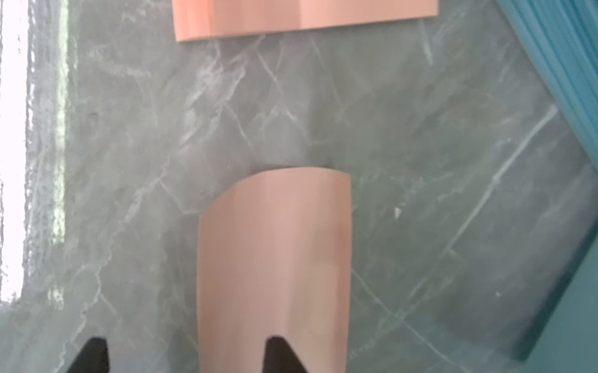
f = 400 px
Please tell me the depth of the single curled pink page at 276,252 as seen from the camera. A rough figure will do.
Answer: Looks like 5 in.
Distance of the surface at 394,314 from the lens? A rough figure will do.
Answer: Its depth is about 6 in.
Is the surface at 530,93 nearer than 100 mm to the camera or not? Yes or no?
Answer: no
